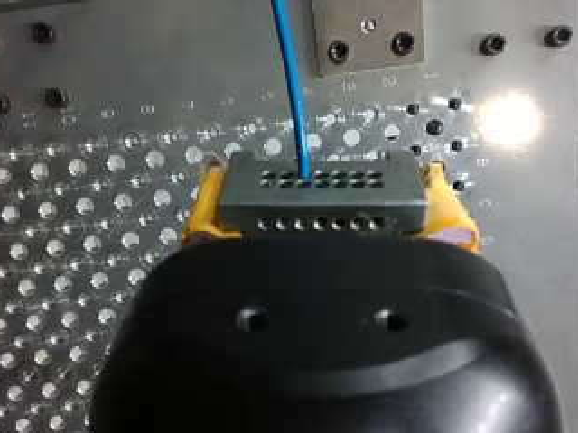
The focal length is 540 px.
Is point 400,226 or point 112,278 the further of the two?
point 112,278

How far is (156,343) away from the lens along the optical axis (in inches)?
2.87

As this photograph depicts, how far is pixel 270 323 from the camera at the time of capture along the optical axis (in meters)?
0.073

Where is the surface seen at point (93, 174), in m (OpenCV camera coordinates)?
(-0.100, -0.022, 0.280)

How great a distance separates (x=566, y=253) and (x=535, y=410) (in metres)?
0.231

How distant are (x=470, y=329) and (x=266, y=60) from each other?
216 mm

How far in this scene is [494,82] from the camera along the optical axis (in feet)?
0.849

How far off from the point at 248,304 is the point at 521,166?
0.227 meters

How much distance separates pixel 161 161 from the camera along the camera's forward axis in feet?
0.909

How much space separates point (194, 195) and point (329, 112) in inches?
3.18

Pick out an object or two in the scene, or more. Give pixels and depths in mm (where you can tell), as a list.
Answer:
- perforated table (58, 251): 289 mm
- grey connector (326, 195): 114 mm
- blue cable (289, 82)

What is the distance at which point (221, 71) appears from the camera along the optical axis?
0.266 meters

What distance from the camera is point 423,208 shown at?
0.364ft

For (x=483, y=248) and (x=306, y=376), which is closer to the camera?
(x=306, y=376)

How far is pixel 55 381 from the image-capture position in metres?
0.304

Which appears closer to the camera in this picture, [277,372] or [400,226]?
[277,372]

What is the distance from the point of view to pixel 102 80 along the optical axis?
0.889 feet

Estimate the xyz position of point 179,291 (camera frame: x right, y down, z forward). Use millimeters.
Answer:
(-16, 11, 80)
